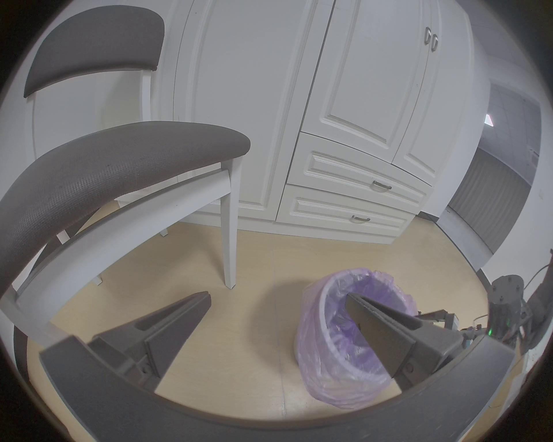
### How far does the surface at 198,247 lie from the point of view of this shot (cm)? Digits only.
54.2

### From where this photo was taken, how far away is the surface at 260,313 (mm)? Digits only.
407

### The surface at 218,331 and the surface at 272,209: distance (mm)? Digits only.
461

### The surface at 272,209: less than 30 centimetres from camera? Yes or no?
No.

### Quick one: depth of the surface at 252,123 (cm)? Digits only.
39.3

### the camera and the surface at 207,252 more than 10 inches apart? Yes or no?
Yes.

